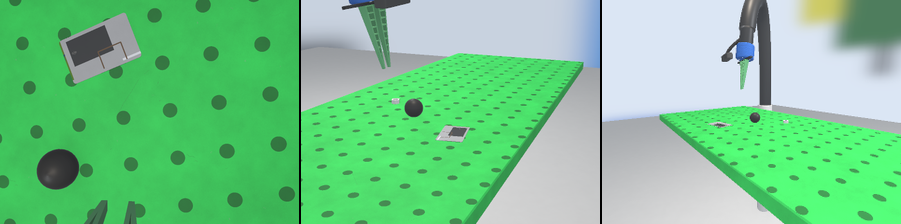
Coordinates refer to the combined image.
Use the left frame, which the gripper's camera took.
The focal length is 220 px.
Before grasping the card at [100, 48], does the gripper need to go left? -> Yes.
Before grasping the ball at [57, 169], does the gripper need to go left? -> Yes.
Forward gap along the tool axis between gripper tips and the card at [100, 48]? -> About 6.0 in, forward only.
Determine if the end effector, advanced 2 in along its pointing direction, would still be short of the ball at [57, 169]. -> Yes.
